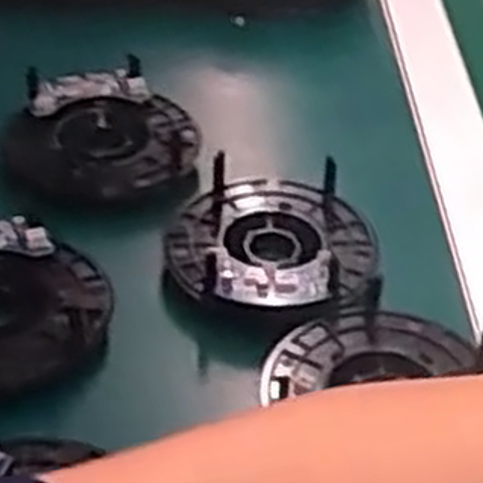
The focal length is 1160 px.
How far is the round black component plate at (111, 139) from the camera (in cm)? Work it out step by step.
Edge pixels: (0, 138), (201, 136)
Physical size ≈ 10.6 cm
Size in pixels = √((201 - 0)² + (138 - 136)²) = 201 px
Depth = focal length · physical size / size in pixels = 1160 · 10.6 / 201 = 61.2 cm
